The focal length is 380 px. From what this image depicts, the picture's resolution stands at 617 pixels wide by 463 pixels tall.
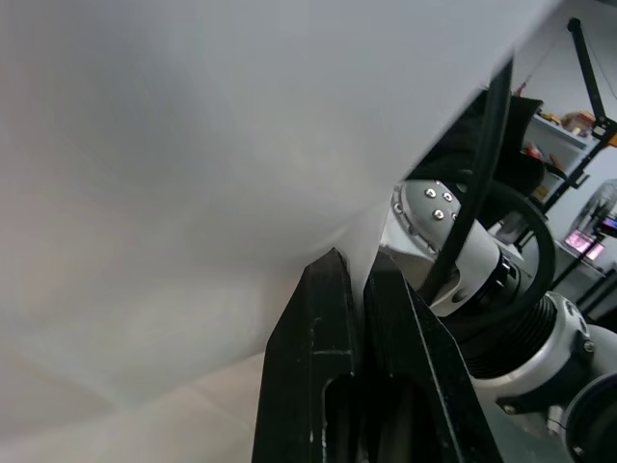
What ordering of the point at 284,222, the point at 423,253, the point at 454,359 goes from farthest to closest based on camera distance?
1. the point at 423,253
2. the point at 284,222
3. the point at 454,359

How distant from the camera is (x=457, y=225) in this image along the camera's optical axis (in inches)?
4.14

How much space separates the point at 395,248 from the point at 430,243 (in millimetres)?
24

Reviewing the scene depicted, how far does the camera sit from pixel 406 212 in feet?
0.566

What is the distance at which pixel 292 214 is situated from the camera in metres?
0.086

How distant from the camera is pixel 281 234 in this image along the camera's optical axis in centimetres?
8.8

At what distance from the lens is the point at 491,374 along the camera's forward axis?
0.199 metres

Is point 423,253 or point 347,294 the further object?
point 423,253

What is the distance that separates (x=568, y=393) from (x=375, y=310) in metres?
0.187

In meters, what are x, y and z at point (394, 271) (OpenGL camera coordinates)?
(0.017, -0.007, -0.077)

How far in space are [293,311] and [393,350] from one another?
0.064ft

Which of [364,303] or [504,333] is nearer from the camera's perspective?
[364,303]

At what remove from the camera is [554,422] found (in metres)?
0.195

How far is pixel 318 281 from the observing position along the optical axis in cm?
7.5

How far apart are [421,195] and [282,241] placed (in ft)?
0.351

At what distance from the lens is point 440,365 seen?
0.062 metres

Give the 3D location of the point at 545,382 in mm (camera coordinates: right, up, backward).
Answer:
(121, -76, -194)

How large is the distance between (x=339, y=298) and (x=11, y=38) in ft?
0.364

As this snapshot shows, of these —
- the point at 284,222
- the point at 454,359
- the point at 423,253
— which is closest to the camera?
the point at 454,359

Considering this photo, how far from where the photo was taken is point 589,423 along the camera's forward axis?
0.184m

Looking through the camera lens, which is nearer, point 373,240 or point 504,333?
point 373,240

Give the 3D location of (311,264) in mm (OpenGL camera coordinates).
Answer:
(0, -6, -79)

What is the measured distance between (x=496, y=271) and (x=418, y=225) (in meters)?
0.045
